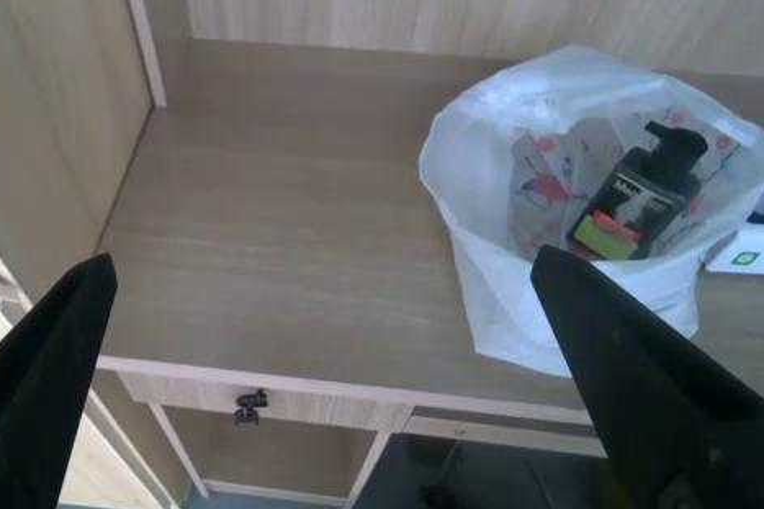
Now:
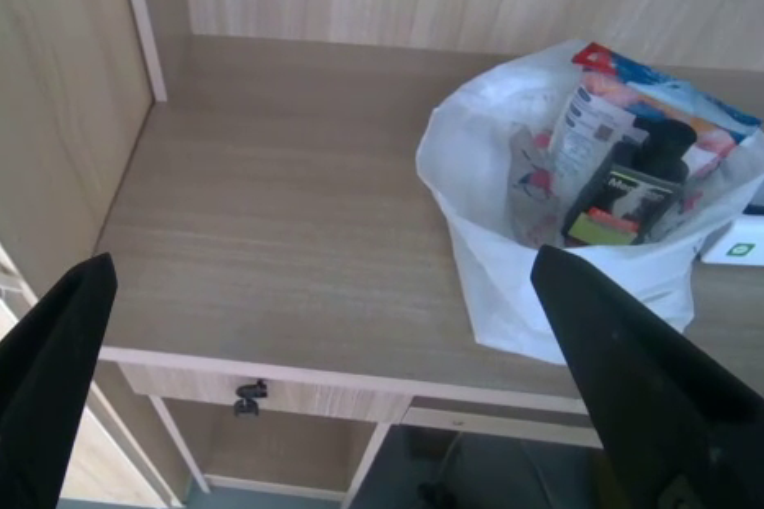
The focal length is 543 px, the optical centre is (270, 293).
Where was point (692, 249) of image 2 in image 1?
[697, 260]
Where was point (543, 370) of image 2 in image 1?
[544, 382]
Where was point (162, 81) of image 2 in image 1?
[162, 86]
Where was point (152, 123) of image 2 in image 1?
[152, 129]
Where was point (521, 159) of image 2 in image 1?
[523, 165]
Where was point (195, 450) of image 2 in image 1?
[194, 457]
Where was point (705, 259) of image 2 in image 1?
[710, 268]
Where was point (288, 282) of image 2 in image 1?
[288, 290]
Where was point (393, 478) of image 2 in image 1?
[393, 483]
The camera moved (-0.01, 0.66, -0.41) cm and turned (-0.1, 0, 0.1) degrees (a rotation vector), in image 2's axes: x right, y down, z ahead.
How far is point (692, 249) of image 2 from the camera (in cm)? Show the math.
Match in image 1: (697, 260)
Lens distortion: small
With the camera's turn undone = (697, 260) rotated by (0.1, 0, -0.1) degrees = (697, 258)
Disparity in y = 258 - 249 = 9 px, too small to triangulate
Depth by eye ≈ 38.4 cm
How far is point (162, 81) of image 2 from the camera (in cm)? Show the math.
Match in image 1: (162, 86)
Lens distortion: small
With the camera's turn undone = (162, 86) rotated by (0.1, 0, -0.1) degrees = (162, 85)
Disparity in y = 85 - 81 = 4 px, too small to triangulate
Depth by eye ≈ 59.8 cm
